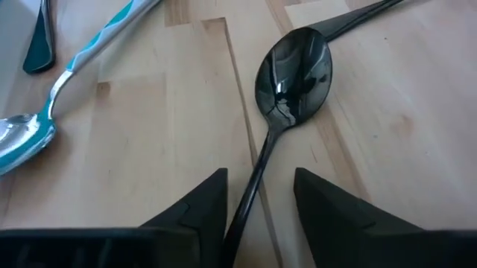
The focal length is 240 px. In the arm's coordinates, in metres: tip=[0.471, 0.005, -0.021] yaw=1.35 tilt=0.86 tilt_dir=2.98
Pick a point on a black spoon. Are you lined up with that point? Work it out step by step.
Black spoon: pixel (293, 71)
Where the gripper would land if lowered straight down: (262, 179)
Error right in the image ≈ 0.019 m
Error up in the image ≈ 0.053 m
Image right, in the arm's axes = (cos(yaw), sin(yaw)) = (cos(1.35), sin(1.35)) = (0.219, 0.976)
Image up, in the arm's axes = (-sin(yaw), cos(yaw)) = (-0.976, 0.219)
Move = error right × image right + error up × image up = 0.019 × (0.219, 0.976) + 0.053 × (-0.976, 0.219) = (-0.048, 0.030) m
Goal = tip + move = (0.471, 0.005) + (-0.048, 0.030) = (0.423, 0.035) m
Distance to move = √((-0.048)² + 0.030²) = 0.057 m
Lined up (within 0.02 m)? 0.057 ≥ 0.02, so no
